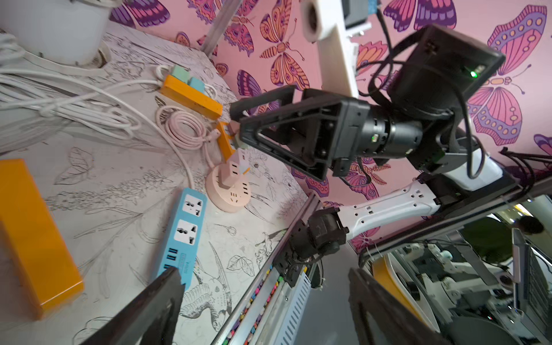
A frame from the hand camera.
If I'm looking through this camera, how far away is the round pink socket at pixel <228, 197>? [millimeters] No need to be exact. Answer in a sentence.
Answer:
I'd estimate 415 mm.
If you measured straight from the spot at <218, 296> to the round pink socket at pixel <228, 197> with a ruler, what would you get? [millimeters] No need to be exact. Tell me briefly.
Answer:
Best guess: 170 mm.
Who is nearer to the camera, the spot at <349, 165> or the spot at <218, 296>? Answer in a sentence.
Answer:
It's the spot at <349, 165>.
How far do you reckon the spot at <349, 165> is from the spot at <339, 100>? [millimeters] No need to be exact. Tell me briefly.
Answer:
Looks like 61 mm.
Is the camera closer to the spot at <364, 326> than to the spot at <213, 274>?
Answer:
yes
need distance the spot at <364, 326> to the spot at <119, 314>
[millimeters] No need to be exact. Tell me briefly.
Answer:
Best guess: 96 mm.
